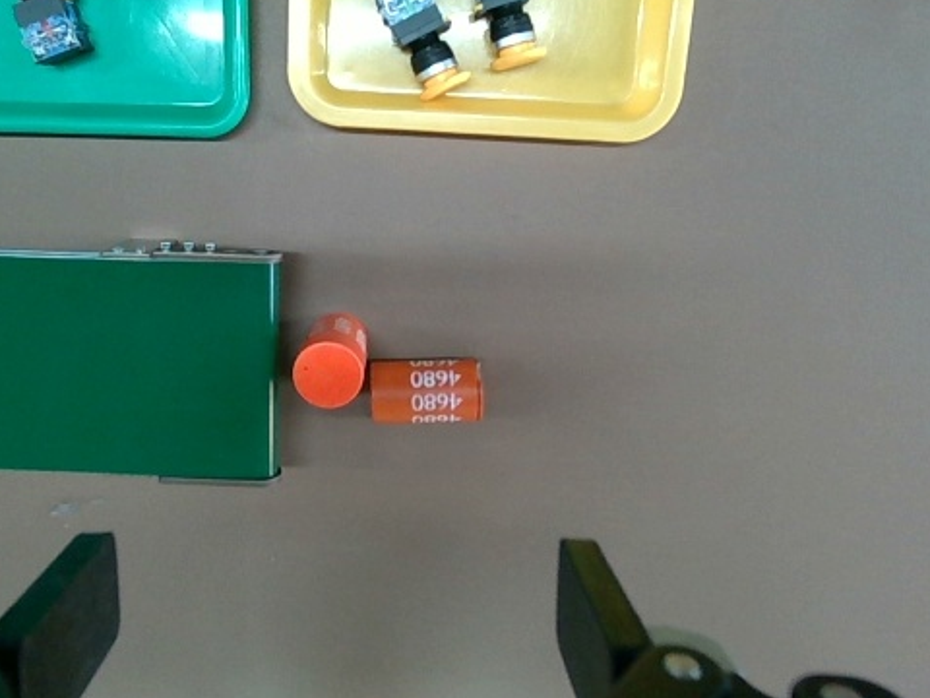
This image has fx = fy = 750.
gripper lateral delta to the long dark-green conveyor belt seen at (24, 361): Left 23 cm
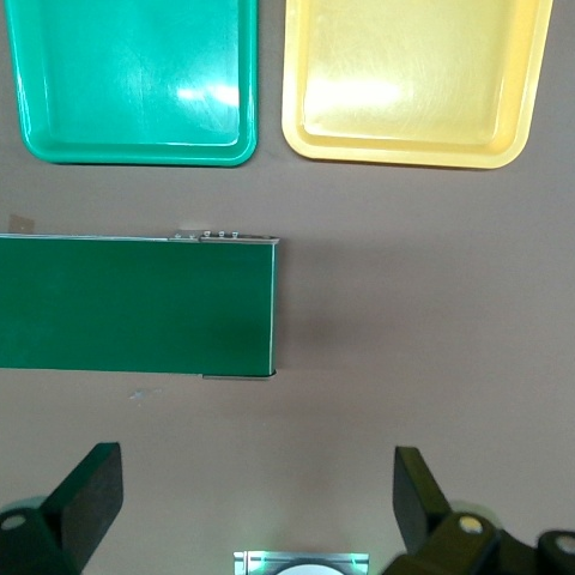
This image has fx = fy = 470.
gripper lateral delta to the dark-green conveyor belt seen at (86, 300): Left 21 cm
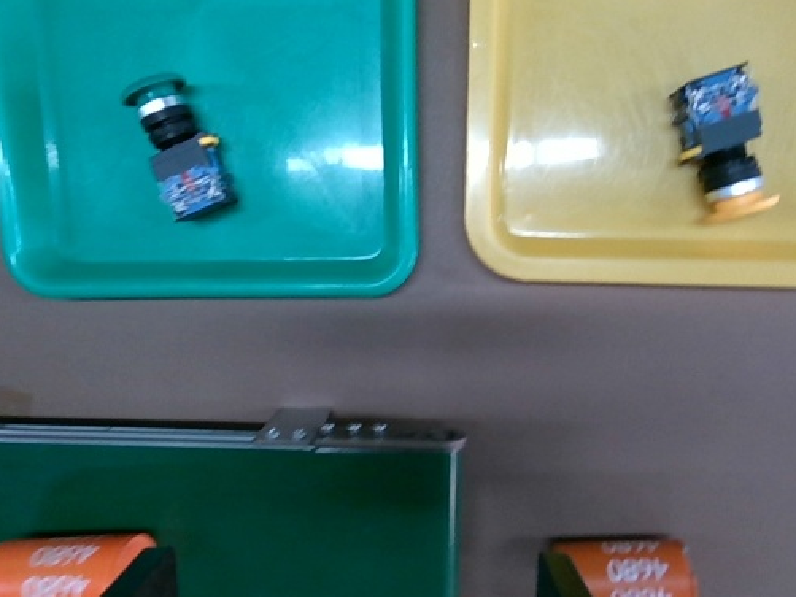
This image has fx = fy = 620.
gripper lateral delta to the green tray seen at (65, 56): Left 19 cm
